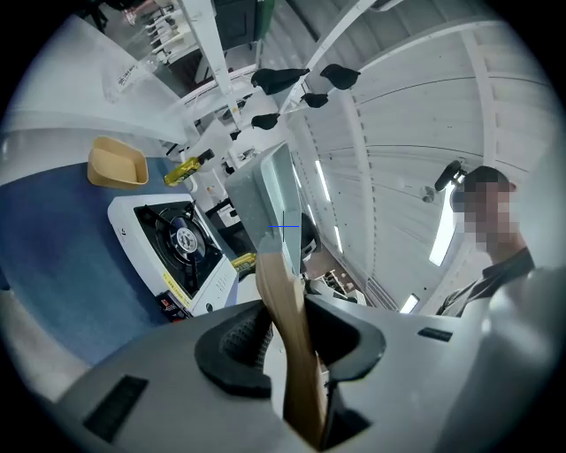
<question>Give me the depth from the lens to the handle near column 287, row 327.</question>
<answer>That's 8 centimetres.</answer>
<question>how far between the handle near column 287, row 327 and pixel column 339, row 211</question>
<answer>It's about 442 centimetres.</answer>
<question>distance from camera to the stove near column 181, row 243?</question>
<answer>The depth is 27 centimetres.</answer>
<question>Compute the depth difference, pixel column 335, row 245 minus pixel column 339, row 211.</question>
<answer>96 centimetres more distance.</answer>
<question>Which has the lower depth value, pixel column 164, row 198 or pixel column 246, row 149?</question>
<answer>Going with pixel column 164, row 198.</answer>
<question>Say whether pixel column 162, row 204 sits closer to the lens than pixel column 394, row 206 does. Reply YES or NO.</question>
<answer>YES</answer>
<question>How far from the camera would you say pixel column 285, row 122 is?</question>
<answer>Close to 388 centimetres.</answer>
